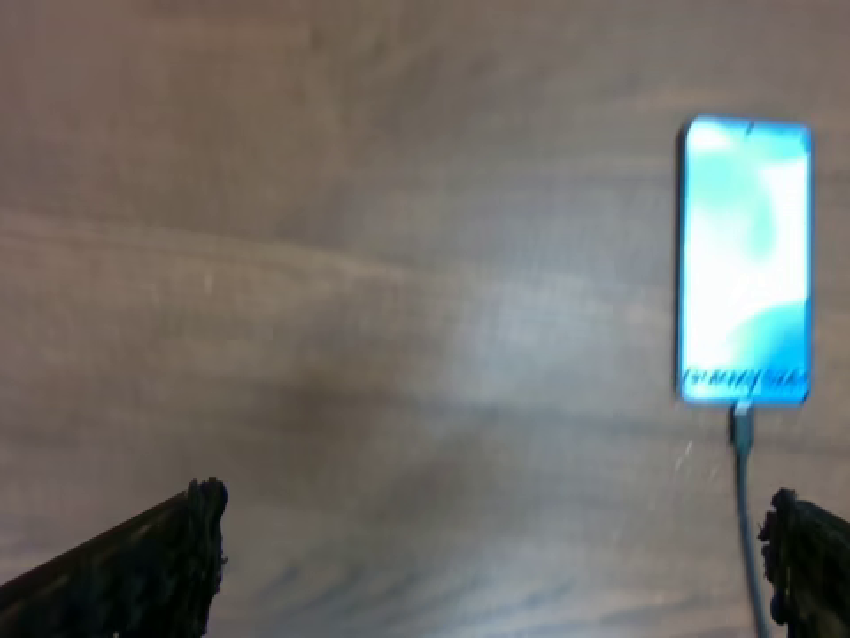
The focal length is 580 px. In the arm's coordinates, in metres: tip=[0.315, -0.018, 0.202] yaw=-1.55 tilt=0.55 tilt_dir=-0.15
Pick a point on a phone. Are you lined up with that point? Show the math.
Phone: pixel (744, 156)
Going straight down, the gripper lands at: (458, 416)
Offset right in the picture ≈ 0.158 m
Offset up in the picture ≈ 0.145 m
Picture right, in the arm's axes = (cos(yaw), sin(yaw)) = (cos(-1.55), sin(-1.55)) = (0.021, -1.000)
Picture up, in the arm's axes = (-sin(yaw), cos(yaw)) = (1.000, 0.021)
Move = offset right × picture right + offset up × picture up = 0.158 × (0.021, -1.000) + 0.145 × (1.000, 0.021) = (0.148, -0.155) m
New position = tip + move = (0.315, -0.018) + (0.148, -0.155) = (0.463, -0.173) m
Distance to move = √(0.148² + (-0.155)²) = 0.214 m
Lined up (within 0.02 m)? 0.214 ≥ 0.02, so no
